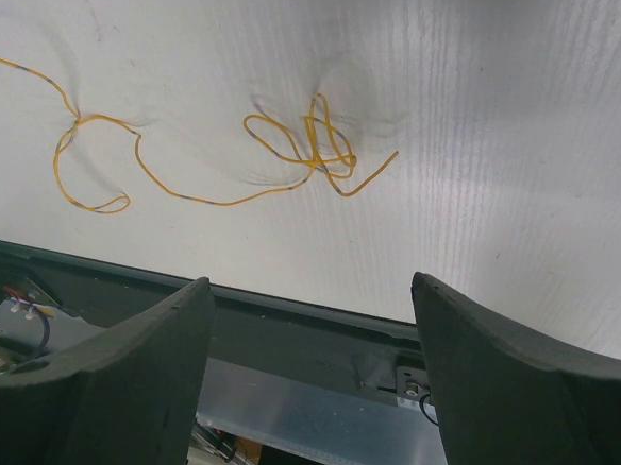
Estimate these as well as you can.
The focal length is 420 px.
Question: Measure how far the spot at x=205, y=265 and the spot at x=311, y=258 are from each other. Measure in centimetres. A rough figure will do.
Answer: 10 centimetres

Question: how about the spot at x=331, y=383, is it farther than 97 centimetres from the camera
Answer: no

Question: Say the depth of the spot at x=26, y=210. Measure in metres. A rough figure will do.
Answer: 0.36 metres

